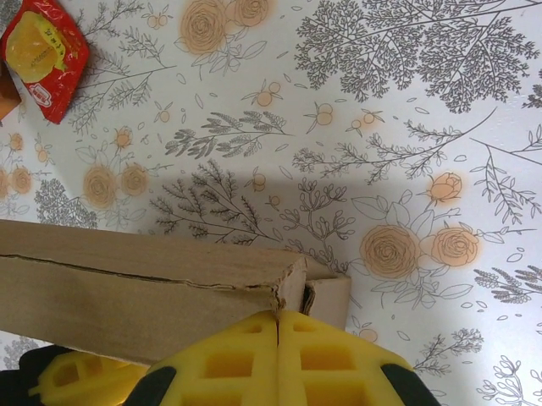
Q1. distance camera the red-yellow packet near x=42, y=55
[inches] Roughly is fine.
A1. 12 in

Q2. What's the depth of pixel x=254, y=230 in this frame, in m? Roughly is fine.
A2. 0.26 m

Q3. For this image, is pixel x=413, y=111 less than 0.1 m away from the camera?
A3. no

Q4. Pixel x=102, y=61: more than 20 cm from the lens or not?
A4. yes

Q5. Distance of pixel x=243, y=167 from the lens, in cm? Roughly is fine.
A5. 26 cm

